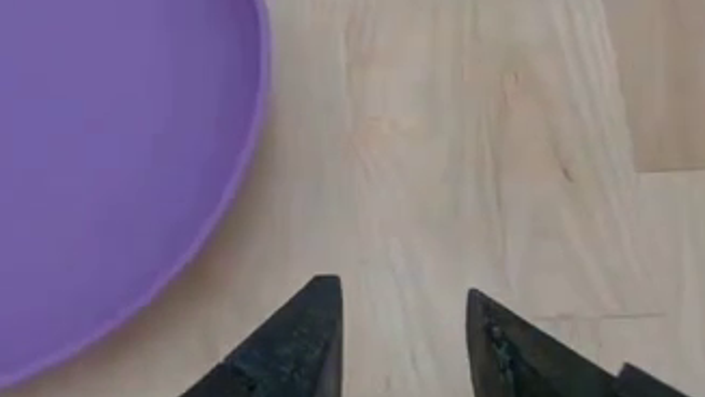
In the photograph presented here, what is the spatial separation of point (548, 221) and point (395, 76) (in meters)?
0.07

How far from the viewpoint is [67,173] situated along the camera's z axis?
0.695 feet

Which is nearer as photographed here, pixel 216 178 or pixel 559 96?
pixel 216 178

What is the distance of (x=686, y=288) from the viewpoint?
0.707 feet

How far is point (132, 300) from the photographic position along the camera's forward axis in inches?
7.15

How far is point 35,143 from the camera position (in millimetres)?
215

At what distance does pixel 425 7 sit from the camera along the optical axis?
0.24 m

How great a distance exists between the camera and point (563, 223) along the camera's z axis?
0.722 ft

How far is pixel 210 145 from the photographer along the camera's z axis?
0.21 m

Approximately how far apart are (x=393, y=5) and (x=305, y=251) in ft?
0.30

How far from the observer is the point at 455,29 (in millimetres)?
241

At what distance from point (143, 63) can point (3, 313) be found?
88 mm

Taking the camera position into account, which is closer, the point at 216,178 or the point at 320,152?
the point at 216,178

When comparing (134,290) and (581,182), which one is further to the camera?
(581,182)

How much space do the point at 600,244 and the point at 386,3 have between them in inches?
4.20

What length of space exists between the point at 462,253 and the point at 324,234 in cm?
4.2

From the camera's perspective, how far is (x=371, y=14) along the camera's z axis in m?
0.24

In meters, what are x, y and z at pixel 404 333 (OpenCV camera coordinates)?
(0.015, 0.039, 0.206)

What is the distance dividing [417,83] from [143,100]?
89 mm

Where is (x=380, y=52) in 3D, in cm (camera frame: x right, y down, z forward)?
(0.9, -4.9, 23.6)

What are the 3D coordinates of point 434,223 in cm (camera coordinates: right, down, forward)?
(2.5, 0.8, 21.8)
